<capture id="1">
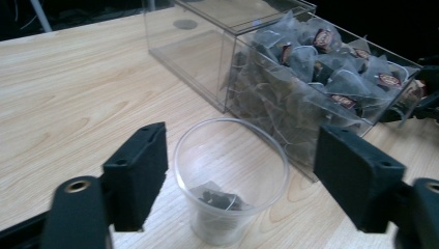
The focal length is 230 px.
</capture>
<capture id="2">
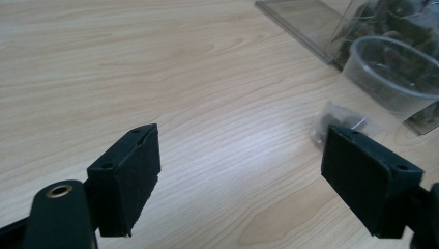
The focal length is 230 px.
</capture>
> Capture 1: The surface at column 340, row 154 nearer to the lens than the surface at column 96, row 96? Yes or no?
Yes
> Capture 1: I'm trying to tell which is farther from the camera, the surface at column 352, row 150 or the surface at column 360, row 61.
The surface at column 360, row 61
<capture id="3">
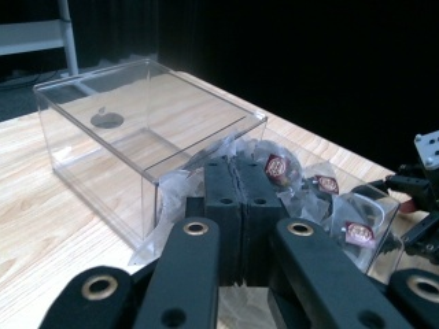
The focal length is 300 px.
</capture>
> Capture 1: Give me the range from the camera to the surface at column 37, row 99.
279 millimeters
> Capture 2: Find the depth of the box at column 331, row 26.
294 millimeters
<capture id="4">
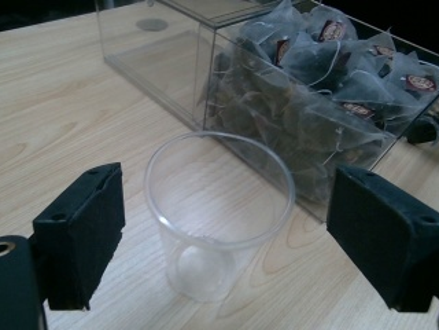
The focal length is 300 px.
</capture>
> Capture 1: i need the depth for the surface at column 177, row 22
278 millimeters
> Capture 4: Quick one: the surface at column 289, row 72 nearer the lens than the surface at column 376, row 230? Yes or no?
No
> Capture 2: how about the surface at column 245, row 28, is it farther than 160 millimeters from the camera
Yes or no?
Yes
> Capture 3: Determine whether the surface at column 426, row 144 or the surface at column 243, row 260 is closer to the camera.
The surface at column 243, row 260
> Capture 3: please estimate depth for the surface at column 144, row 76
393 millimeters
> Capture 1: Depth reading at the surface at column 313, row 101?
196 millimeters
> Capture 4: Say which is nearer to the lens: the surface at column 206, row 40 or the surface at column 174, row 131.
The surface at column 206, row 40
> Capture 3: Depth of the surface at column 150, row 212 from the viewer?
236 millimeters
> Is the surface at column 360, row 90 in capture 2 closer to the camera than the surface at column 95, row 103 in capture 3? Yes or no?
Yes
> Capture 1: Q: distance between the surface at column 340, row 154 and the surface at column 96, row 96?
301 millimeters
